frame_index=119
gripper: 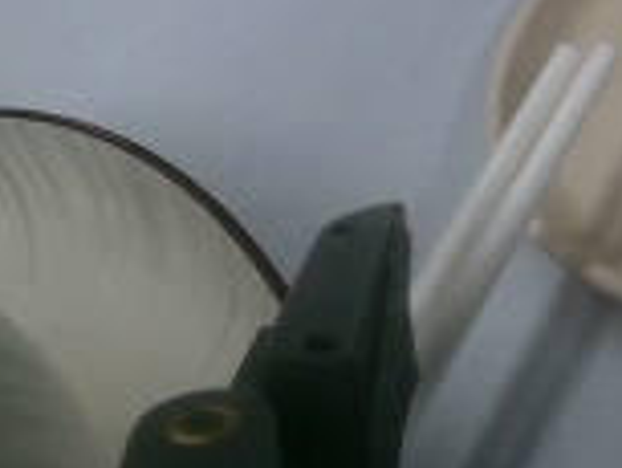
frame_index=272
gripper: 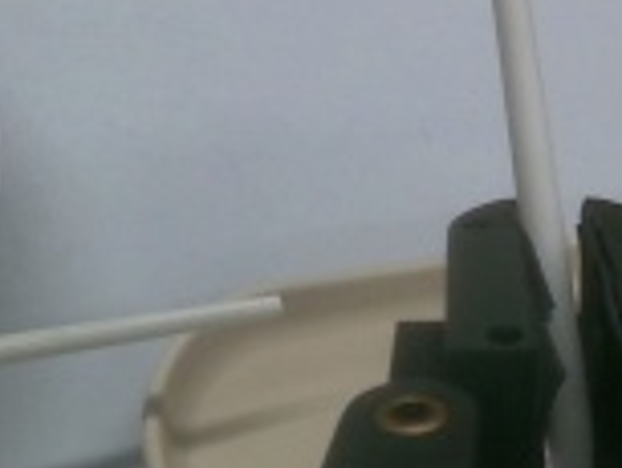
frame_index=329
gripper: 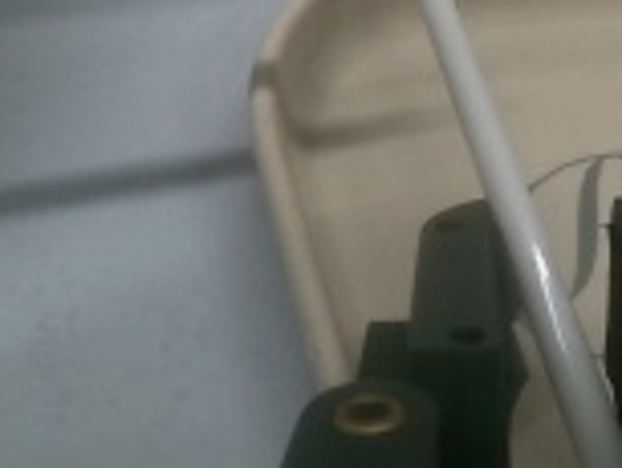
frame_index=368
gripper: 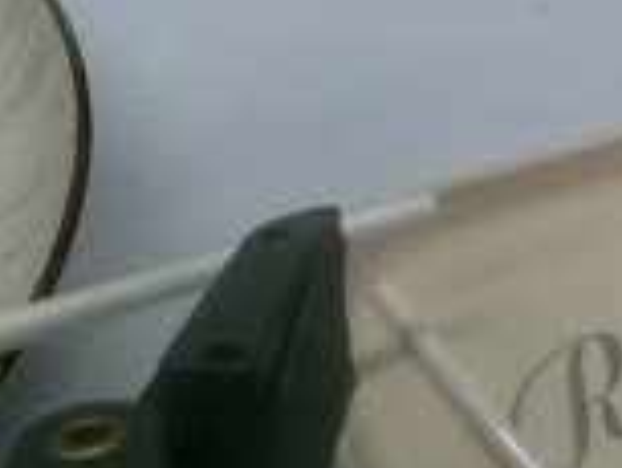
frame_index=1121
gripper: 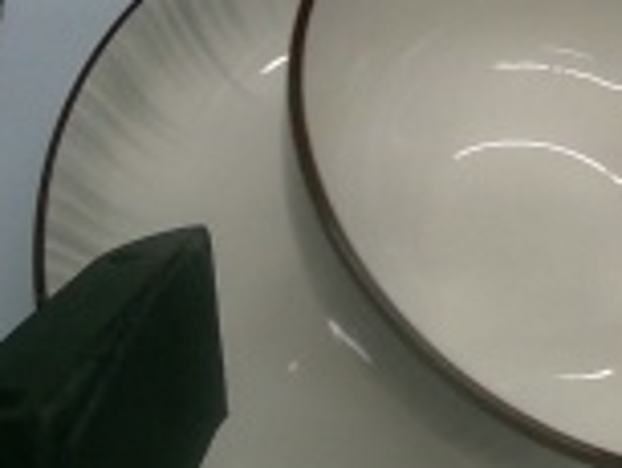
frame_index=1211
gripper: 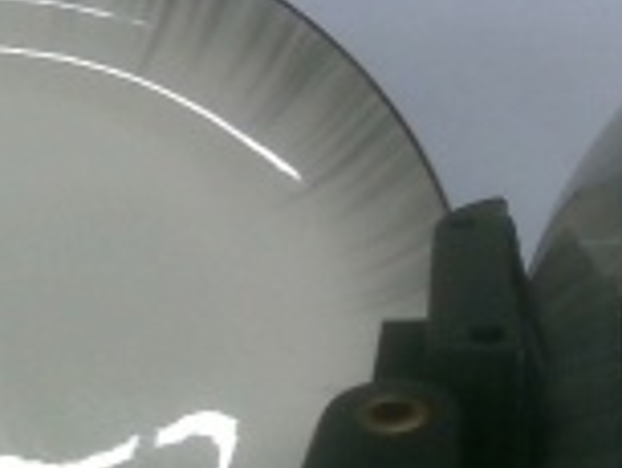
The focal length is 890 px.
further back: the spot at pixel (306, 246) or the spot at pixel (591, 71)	the spot at pixel (591, 71)
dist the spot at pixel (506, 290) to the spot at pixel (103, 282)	13 cm
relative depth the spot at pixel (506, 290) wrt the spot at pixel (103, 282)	-11 cm
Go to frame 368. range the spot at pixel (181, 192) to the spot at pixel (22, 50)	4 cm
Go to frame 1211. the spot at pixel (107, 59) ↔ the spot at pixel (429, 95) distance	9 cm
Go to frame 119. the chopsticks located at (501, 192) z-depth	12 cm
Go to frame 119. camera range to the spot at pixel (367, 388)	8 cm
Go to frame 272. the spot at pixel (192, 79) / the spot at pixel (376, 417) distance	20 cm
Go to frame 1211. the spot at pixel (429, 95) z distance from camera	25 cm
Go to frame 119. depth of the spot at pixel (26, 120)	16 cm
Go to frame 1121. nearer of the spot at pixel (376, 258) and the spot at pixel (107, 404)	the spot at pixel (107, 404)
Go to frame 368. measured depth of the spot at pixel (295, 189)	18 cm
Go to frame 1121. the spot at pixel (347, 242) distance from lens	11 cm
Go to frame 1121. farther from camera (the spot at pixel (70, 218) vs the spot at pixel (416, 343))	the spot at pixel (70, 218)
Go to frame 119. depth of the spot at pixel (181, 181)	15 cm
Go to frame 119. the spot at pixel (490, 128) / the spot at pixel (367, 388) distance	8 cm
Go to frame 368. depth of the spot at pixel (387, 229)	17 cm
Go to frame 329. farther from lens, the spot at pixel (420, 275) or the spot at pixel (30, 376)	the spot at pixel (30, 376)
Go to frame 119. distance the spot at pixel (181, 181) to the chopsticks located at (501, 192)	5 cm
